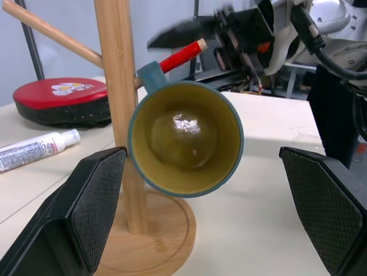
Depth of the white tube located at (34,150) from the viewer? The white tube located at (34,150) sits about 37.4 cm away.
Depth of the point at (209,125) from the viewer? The point at (209,125) sits about 19.7 cm away.
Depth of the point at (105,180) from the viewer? The point at (105,180) sits about 7.8 cm away.
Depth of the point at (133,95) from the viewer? The point at (133,95) sits about 18.3 cm away.
